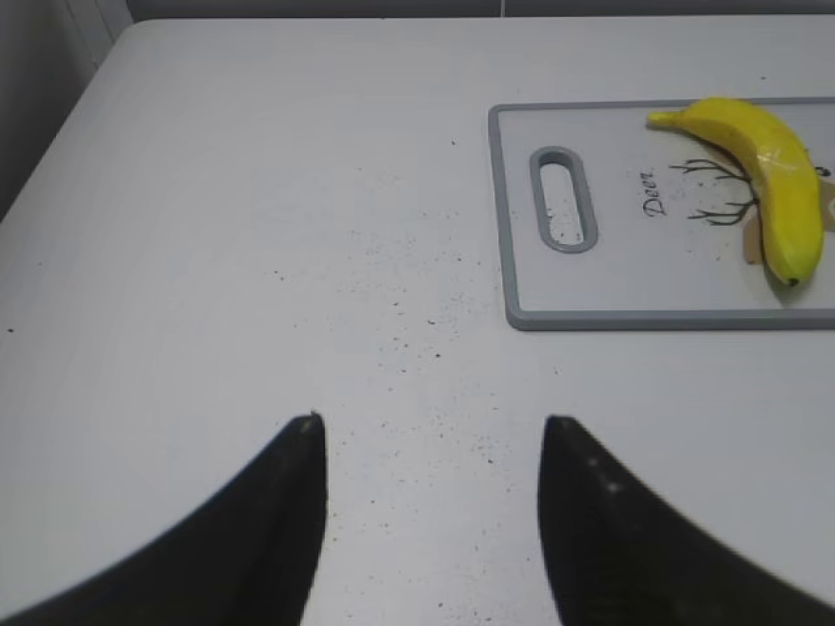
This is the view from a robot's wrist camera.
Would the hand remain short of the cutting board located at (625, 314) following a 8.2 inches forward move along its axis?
yes
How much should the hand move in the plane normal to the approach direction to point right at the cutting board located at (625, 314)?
It's 12.4 centimetres to the right and 8.1 centimetres down.
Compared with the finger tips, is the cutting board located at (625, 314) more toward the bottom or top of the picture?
The cutting board located at (625, 314) is nearer the top of the picture than the finger tips.
